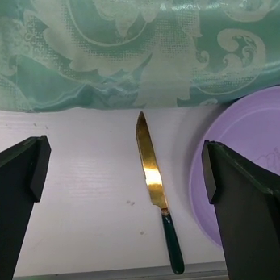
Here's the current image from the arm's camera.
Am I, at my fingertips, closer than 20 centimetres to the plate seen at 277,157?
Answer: no
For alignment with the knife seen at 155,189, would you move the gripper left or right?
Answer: right
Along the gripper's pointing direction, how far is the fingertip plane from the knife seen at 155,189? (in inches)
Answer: 2.8 inches
